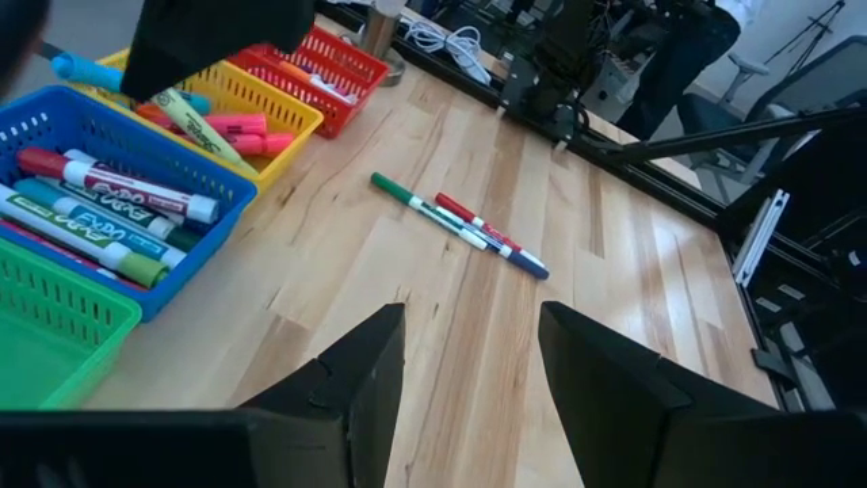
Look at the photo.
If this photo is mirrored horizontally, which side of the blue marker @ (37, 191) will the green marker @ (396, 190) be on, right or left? left
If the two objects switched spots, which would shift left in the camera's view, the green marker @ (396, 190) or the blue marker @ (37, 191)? the green marker
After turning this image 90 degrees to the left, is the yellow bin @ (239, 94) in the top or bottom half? bottom
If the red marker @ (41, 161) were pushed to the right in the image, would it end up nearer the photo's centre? yes
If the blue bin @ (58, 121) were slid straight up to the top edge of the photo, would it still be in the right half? no
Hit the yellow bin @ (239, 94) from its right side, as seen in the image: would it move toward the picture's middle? no
